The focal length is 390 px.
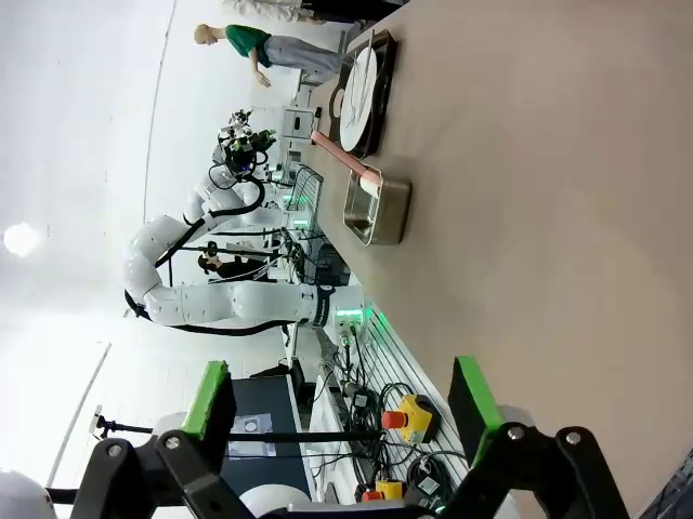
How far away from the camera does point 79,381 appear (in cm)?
245.8

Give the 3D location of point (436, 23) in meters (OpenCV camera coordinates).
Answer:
(0.148, -0.403, 0.555)

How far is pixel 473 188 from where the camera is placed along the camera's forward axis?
45.1 cm

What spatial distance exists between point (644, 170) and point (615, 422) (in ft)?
0.622

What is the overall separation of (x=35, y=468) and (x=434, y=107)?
280.9 cm

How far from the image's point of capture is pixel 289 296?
1.106 m

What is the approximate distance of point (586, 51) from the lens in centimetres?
27.3

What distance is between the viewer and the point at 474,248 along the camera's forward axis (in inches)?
17.47

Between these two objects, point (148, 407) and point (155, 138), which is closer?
point (148, 407)

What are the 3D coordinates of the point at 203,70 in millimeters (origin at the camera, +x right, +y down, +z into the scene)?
(-1403, -1902, 3334)

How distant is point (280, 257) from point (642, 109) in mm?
2896

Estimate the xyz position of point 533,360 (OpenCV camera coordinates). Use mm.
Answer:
(173, 88, 332)

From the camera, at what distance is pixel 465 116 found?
1.556ft

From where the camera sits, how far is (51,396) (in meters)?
2.217

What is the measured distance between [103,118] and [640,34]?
4120 mm

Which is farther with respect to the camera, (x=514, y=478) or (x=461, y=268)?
(x=461, y=268)

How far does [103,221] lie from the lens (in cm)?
342.1

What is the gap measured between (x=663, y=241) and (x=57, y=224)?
14.517 feet

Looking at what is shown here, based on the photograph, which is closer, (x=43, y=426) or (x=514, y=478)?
(x=514, y=478)

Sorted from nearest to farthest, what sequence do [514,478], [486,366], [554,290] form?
[514,478] < [554,290] < [486,366]

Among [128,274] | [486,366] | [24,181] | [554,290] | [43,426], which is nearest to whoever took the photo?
[554,290]

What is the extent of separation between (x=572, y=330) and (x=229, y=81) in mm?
3905

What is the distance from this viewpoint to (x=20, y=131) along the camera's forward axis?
2851 millimetres
